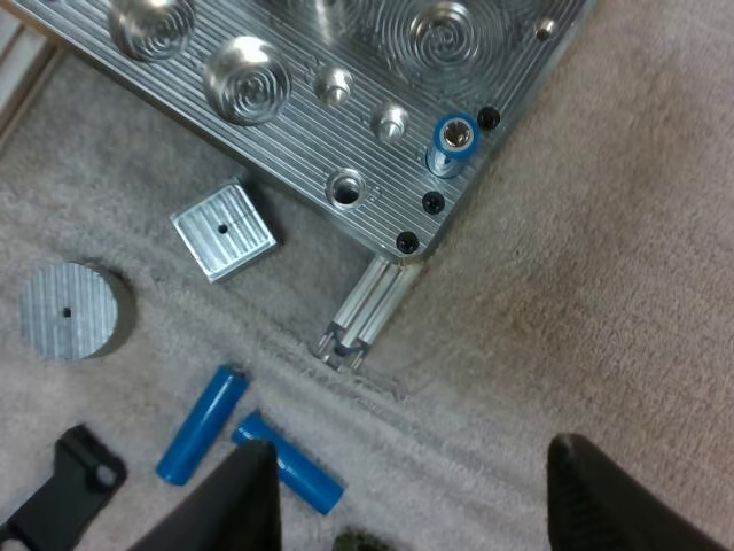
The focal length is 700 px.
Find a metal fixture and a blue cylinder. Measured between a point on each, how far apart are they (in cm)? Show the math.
Metal fixture: pixel (223, 230), depth ≈ 35.3 cm
Blue cylinder: pixel (220, 396), depth ≈ 36.7 cm
Offset across the image ≈ 8.6 cm
Depth offset = 36.7 - 35.3 = 1.4 cm
Total distance = √(offset across the image² + depth offset²) = √(8.6² + 1.4²) = 8.7 cm
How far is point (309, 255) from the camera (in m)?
0.381
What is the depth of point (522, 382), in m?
0.379
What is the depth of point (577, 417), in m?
0.378
